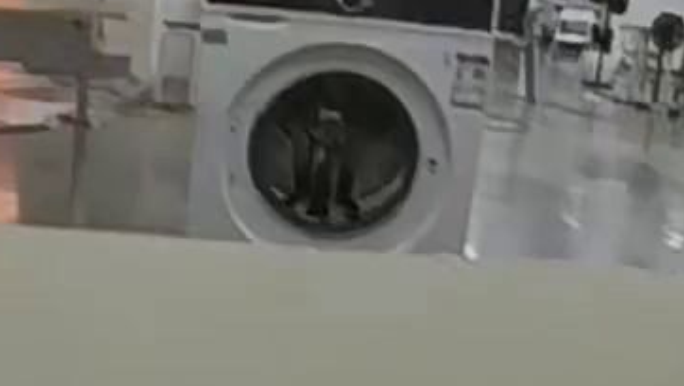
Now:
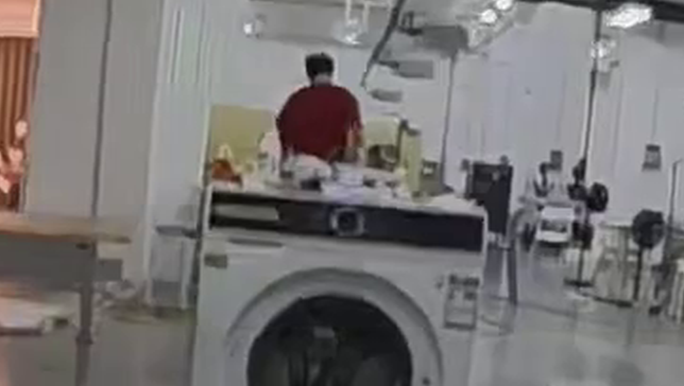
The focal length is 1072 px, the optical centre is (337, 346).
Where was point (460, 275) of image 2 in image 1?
[468, 52]
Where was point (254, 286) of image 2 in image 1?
[256, 62]
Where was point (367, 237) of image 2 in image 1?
[373, 12]
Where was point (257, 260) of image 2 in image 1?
[260, 35]
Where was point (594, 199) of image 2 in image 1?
[614, 0]
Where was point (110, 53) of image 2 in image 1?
out of view
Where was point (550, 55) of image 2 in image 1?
out of view
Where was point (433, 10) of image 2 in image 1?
out of view
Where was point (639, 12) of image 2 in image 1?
out of view
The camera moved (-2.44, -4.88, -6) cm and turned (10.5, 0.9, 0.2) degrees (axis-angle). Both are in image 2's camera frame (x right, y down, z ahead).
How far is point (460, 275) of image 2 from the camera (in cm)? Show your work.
Match in image 1: (468, 52)
Lens distortion: too large to triangulate
Depth ≈ 222.0 cm
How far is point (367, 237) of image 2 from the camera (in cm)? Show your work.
Match in image 1: (373, 12)
Lens distortion: too large to triangulate
Depth ≈ 219.5 cm
